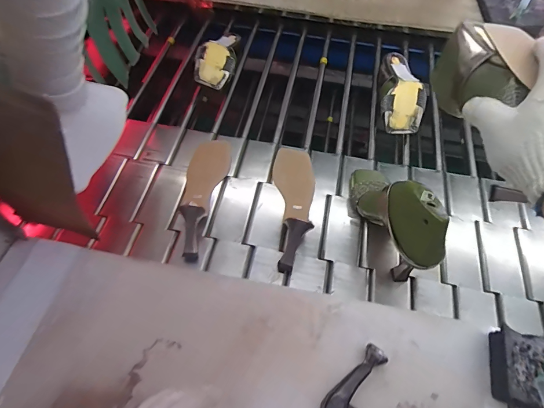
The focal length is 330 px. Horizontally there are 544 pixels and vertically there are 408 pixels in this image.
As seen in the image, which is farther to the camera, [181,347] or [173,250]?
[173,250]

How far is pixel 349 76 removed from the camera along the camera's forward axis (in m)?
0.78

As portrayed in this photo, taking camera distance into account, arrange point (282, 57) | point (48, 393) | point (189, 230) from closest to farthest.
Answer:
1. point (48, 393)
2. point (189, 230)
3. point (282, 57)

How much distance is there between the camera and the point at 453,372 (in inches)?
16.06

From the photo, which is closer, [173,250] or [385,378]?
[385,378]

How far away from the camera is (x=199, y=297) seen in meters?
0.45

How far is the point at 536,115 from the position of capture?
298 millimetres

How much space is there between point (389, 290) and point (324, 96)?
666mm

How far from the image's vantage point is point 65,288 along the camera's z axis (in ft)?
1.48

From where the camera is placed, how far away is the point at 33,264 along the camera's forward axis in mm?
466

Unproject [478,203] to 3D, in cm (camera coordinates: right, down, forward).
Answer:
(37.0, -0.1, 60.3)

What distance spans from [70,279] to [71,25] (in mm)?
330

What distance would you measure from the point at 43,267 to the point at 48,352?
0.12 m

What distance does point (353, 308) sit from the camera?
44.8 cm

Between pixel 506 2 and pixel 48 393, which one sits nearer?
pixel 48 393

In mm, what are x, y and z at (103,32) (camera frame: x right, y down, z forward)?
(-306, -311, 591)

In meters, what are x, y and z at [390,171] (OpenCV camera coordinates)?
(0.225, -0.063, 0.637)

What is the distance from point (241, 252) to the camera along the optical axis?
1.775 ft

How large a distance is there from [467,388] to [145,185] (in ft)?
1.87

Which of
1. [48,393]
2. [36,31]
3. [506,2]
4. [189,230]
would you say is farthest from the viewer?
[506,2]

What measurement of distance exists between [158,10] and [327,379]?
3.034 feet

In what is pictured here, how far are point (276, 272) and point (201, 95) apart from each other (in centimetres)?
65.1

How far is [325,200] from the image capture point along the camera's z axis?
59.9cm
